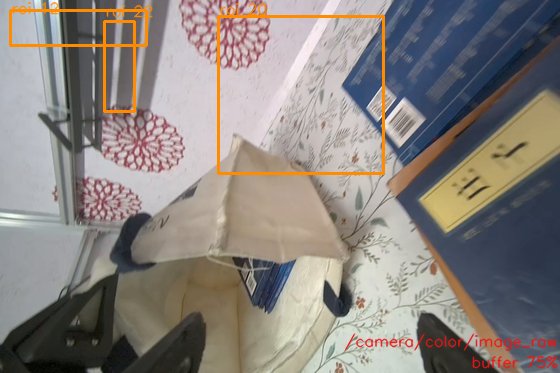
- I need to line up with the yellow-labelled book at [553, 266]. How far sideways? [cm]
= right: 12.3
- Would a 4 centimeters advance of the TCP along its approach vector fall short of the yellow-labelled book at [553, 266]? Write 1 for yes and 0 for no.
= 0
